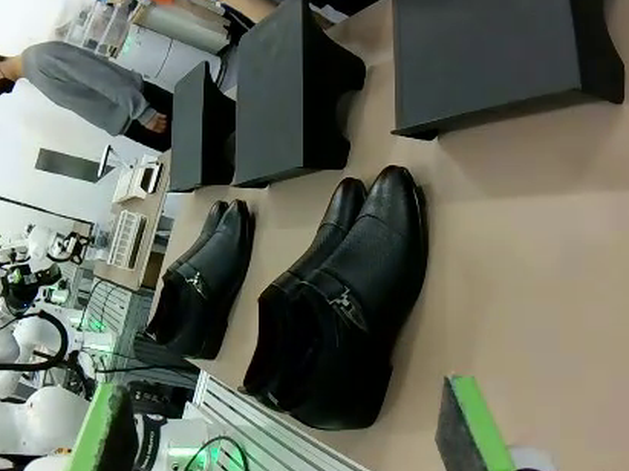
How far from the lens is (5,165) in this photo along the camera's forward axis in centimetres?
426.7

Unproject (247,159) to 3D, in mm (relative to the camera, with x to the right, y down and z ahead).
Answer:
(-100, -114, 823)

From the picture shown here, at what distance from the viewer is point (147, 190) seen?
2.340 metres

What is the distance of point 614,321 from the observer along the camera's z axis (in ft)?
1.151

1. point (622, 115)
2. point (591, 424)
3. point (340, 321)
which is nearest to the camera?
point (591, 424)

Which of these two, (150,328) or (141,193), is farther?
(141,193)

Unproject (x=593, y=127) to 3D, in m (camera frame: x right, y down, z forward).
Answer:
(0.230, -0.088, 0.410)

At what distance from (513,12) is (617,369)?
284 millimetres

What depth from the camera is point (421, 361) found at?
0.504m

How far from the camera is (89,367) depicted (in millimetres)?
2108

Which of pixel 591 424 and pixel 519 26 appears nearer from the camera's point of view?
pixel 591 424

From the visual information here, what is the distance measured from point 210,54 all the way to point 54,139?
1.569 m

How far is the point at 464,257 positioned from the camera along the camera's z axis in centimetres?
49.9

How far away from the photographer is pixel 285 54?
73.7 cm

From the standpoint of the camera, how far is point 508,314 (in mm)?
436

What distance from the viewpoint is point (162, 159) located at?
7.826 feet

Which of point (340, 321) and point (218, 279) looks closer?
point (340, 321)

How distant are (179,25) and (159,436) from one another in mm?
3719

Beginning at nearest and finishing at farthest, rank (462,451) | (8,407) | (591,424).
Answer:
(462,451)
(591,424)
(8,407)

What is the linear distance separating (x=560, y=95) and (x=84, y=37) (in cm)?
547.2

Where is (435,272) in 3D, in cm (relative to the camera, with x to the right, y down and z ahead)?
(11.6, 3.6, 52.3)

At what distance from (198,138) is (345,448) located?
699 mm

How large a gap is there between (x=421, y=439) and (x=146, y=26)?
425.9 cm
